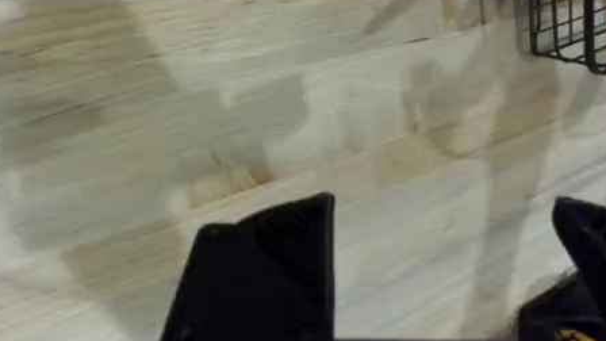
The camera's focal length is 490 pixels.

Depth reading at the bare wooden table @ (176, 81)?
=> approx. 37.1 cm
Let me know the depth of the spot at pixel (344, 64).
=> approx. 43.7 cm
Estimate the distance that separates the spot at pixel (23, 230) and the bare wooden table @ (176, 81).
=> approx. 14.4 cm
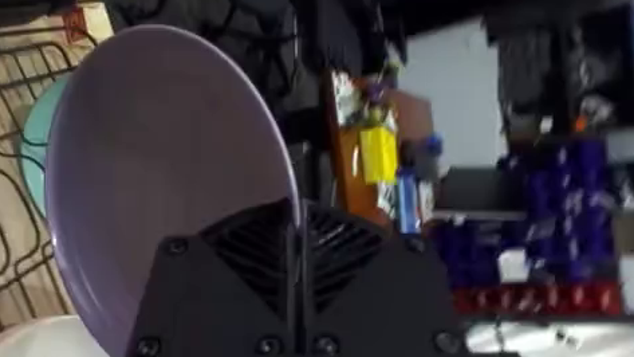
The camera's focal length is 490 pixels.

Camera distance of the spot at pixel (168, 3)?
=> approx. 202.5 cm
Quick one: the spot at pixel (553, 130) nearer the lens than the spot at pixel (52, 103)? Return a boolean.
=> false
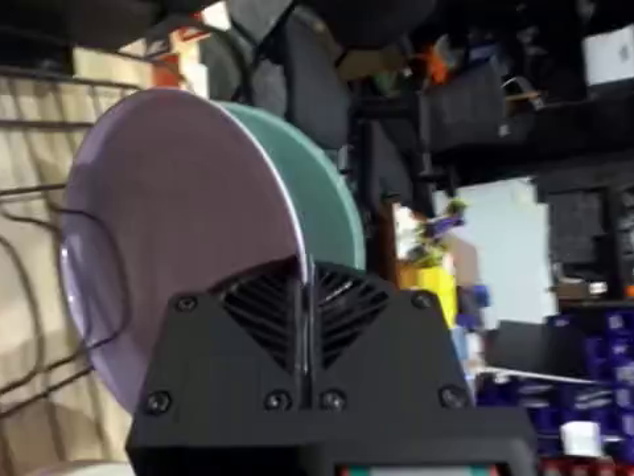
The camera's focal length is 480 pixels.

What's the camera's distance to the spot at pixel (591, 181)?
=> approx. 372.4 cm
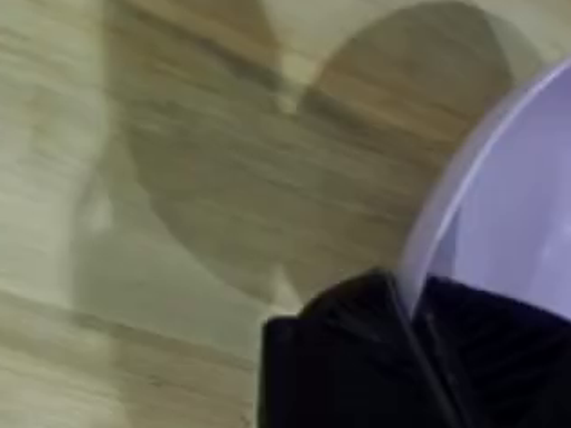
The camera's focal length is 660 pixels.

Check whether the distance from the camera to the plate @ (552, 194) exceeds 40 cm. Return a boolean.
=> false
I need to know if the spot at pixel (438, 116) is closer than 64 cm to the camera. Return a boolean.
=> true
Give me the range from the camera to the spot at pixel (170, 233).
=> approx. 31.7 cm
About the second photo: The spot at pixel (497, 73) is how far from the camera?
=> approx. 391.3 cm
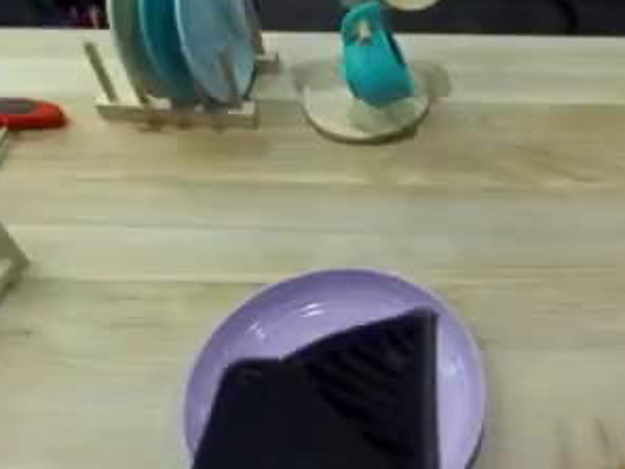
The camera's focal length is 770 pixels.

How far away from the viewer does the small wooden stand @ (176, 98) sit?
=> approx. 63.5 cm
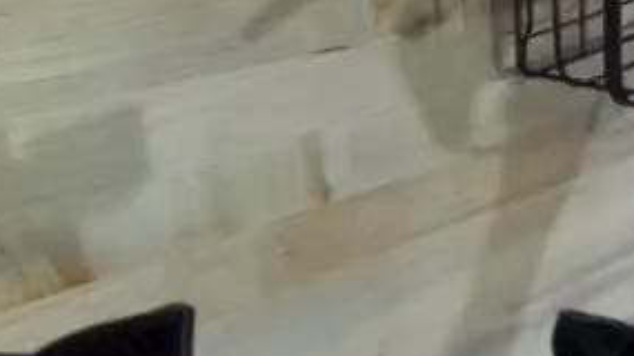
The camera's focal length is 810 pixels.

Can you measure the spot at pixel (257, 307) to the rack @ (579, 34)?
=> approx. 33.3 cm
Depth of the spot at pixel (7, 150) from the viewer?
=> approx. 37.1 cm
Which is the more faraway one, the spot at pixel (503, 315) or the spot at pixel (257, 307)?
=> the spot at pixel (503, 315)
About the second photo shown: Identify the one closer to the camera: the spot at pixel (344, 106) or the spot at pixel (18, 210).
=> the spot at pixel (18, 210)
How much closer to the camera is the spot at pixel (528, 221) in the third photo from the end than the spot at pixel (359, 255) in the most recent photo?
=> 29.5 cm
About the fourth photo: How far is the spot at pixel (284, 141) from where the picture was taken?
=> approx. 32.2 cm
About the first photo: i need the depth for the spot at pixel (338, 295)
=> approx. 49.3 cm
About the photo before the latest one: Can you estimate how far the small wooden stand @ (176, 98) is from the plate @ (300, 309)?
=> approx. 21.9 cm
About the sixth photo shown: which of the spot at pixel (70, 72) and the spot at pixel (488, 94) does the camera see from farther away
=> the spot at pixel (488, 94)
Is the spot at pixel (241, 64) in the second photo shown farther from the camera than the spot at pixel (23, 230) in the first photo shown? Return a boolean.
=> true
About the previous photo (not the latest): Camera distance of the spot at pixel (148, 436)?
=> approx. 48.4 cm
